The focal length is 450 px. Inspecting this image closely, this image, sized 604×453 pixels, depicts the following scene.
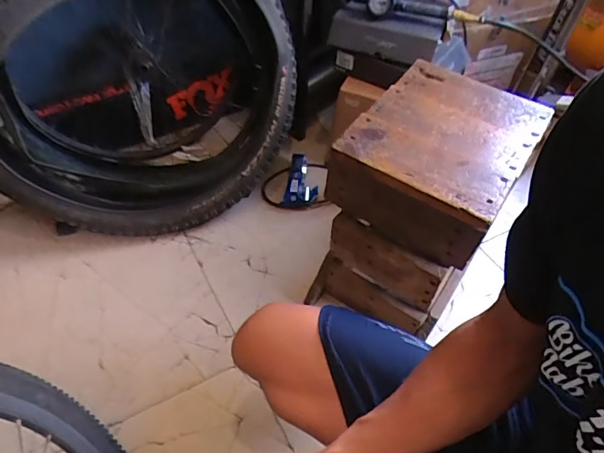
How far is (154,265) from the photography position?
39.66 inches

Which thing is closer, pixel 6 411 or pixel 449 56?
pixel 6 411

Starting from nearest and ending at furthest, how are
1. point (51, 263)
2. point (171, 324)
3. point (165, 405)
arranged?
point (165, 405) → point (171, 324) → point (51, 263)

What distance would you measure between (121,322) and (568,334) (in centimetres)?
84.6

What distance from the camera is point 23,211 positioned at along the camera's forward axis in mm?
1096

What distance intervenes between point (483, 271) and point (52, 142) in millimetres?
1000

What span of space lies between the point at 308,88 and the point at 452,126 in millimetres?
768

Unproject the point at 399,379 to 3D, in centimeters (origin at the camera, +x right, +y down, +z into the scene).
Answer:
(11.2, 17.5, 51.6)

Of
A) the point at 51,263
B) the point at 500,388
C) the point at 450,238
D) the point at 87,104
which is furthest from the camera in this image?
the point at 87,104

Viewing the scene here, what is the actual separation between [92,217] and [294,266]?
454 mm

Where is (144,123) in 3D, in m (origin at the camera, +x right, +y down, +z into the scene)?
(-0.429, -0.280, 1.229)

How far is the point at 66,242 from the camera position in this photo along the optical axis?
104.4 centimetres

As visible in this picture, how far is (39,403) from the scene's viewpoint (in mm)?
557

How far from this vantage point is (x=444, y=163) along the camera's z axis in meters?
0.659

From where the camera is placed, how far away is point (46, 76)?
1.116 m

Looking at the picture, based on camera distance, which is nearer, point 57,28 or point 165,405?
point 165,405

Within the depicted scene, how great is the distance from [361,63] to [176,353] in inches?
29.36

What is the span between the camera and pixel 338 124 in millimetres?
1102

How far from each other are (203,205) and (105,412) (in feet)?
1.536

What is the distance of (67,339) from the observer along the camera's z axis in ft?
2.891

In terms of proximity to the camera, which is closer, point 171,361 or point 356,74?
point 171,361

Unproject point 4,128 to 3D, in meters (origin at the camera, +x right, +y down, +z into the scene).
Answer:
(-0.596, -0.196, 0.906)

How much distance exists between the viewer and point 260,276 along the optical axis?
39.83 inches
